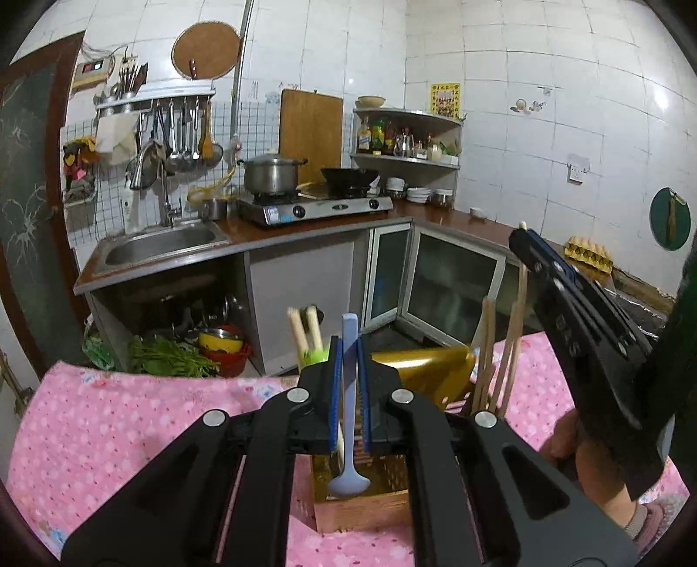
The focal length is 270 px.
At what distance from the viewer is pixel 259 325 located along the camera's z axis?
105.0 cm

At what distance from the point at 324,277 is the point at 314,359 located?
1.072 m

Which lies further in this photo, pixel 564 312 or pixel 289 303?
pixel 289 303

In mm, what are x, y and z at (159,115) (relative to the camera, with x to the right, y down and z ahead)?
(-832, -715, 804)

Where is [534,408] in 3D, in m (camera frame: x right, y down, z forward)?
(0.281, 0.197, 0.297)

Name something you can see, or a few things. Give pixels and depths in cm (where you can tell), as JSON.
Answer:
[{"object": "pink flower-print tablecloth", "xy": [131, 432]}, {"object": "light-blue plastic spoon", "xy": [349, 476]}, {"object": "brown countertop", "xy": [305, 229], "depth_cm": 100.8}, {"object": "lidded steel pot", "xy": [270, 175], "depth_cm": 102.0}, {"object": "steel sink", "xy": [161, 240], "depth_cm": 85.4}, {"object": "green holder", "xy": [313, 356]}]

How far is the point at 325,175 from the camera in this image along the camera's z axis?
1.289m

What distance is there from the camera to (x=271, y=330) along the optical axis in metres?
1.109

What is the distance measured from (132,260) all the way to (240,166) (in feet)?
2.495

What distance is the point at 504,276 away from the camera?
107.7 centimetres

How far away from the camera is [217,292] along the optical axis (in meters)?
1.224

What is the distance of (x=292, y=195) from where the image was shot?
112.5cm

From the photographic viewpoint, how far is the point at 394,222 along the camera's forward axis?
1298mm

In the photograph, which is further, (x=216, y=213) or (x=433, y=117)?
(x=433, y=117)

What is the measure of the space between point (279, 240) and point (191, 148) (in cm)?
66.9

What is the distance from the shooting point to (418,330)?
5.086 feet

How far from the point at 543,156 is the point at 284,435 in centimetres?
179.0

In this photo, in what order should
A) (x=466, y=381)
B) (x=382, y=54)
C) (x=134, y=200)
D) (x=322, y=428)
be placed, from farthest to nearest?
(x=382, y=54), (x=134, y=200), (x=466, y=381), (x=322, y=428)
